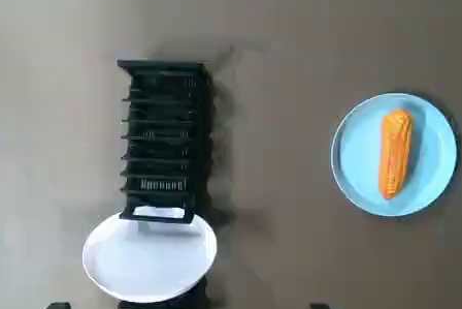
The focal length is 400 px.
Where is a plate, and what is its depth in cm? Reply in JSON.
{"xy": [356, 142], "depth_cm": 61.4}
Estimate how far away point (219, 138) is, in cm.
63.2
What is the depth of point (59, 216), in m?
0.663
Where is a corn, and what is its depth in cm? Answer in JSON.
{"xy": [397, 123], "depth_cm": 56.7}
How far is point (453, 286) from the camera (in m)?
0.628
